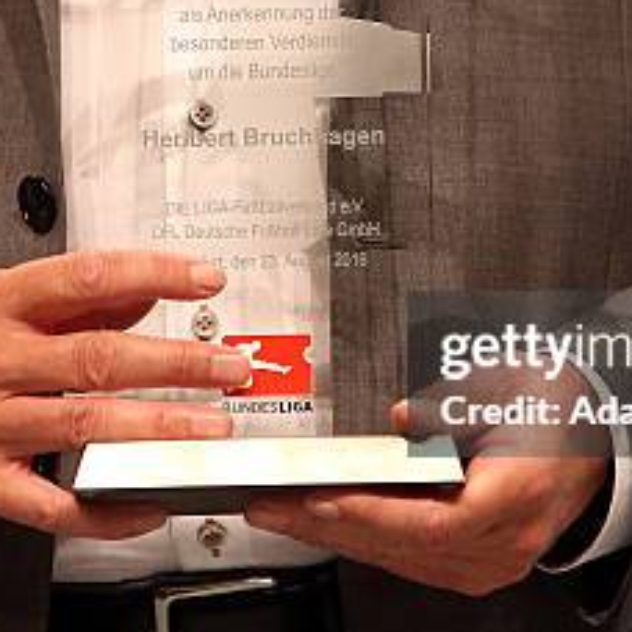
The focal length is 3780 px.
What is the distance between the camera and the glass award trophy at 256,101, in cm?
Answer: 152.7
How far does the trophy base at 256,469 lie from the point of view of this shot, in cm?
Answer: 147.3
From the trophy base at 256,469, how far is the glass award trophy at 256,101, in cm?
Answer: 15.5
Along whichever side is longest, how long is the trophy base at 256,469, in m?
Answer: 0.154
